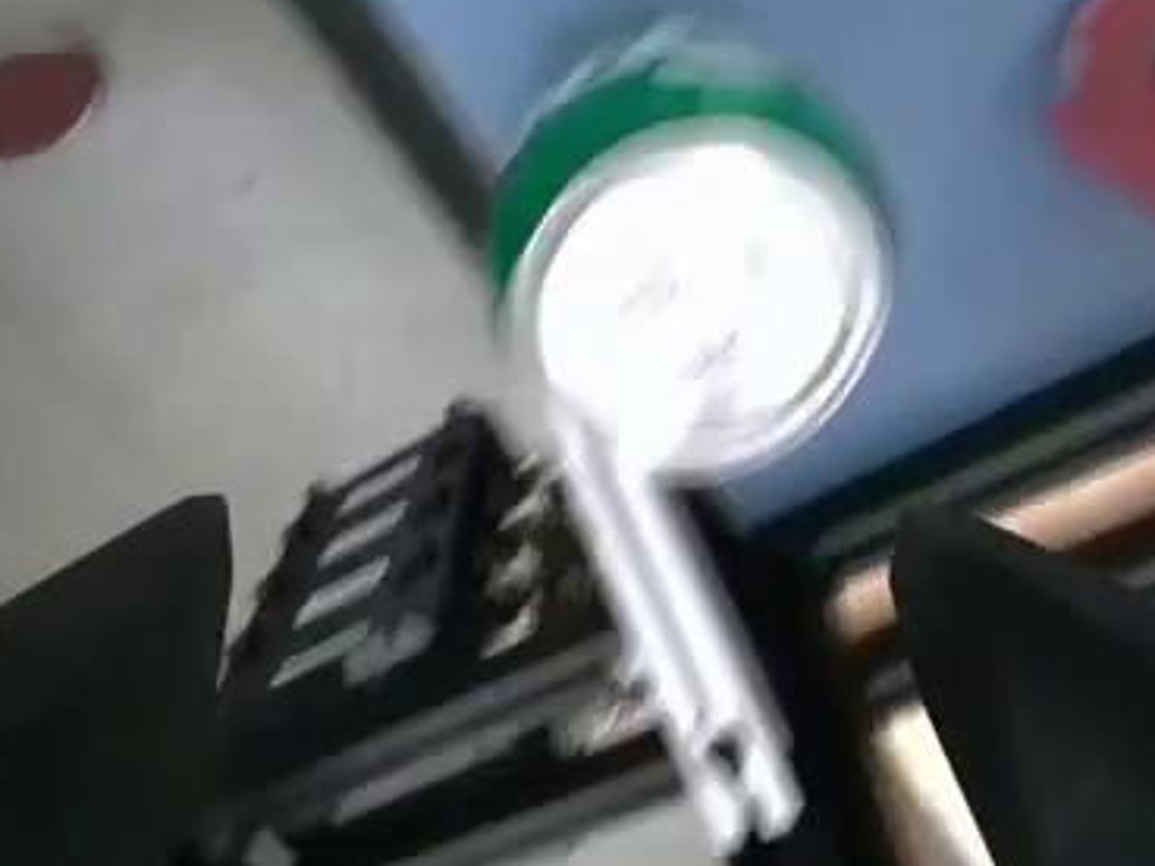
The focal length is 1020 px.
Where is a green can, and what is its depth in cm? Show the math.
Position in the image: (695, 240)
Edge pixels: (514, 151), (871, 350)
Apparent size = √((871 - 514)² + (350 - 151)²) = 409 px
Physical size ≈ 6.6 cm
Depth = focal length × physical size / apparent size = 1020 × 6.6 / 409 = 16.5 cm
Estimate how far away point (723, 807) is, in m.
0.256
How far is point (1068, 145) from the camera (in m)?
0.246
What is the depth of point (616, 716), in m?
0.379
